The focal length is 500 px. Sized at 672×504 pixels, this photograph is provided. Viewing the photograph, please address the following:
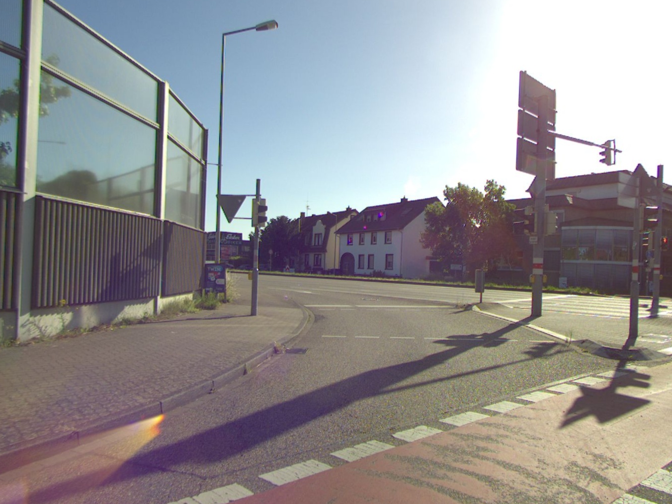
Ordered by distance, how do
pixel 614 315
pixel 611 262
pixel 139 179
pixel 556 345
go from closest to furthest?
pixel 556 345
pixel 139 179
pixel 614 315
pixel 611 262

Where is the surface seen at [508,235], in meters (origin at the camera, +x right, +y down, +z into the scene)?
(17.70, -1.57, 52.29)

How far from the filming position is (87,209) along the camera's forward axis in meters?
8.82

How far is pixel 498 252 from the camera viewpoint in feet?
173

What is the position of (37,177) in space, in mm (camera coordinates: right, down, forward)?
(-4723, -1134, 7703)

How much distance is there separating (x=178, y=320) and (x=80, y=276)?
248 cm

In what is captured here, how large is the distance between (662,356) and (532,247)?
159 ft

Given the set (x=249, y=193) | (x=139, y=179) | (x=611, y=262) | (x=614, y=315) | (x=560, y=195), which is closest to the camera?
(x=139, y=179)

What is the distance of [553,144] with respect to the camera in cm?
1600

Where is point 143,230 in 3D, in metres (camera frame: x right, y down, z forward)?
(-4.15, -0.44, 10.56)

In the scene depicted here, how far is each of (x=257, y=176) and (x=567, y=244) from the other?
1801 inches

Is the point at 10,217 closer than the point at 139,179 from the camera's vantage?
Yes

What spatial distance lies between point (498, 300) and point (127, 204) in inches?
559

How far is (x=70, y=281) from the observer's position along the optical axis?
8.41 meters

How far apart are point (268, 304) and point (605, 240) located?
144 feet

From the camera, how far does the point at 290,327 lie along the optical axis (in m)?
11.1

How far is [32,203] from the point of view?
765 centimetres

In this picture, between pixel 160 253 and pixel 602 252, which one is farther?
pixel 602 252

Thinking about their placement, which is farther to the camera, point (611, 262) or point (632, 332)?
point (611, 262)

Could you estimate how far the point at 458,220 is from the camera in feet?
171

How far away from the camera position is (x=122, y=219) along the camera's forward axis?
980 cm

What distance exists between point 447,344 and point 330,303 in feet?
27.1

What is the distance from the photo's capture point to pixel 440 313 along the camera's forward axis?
14588mm
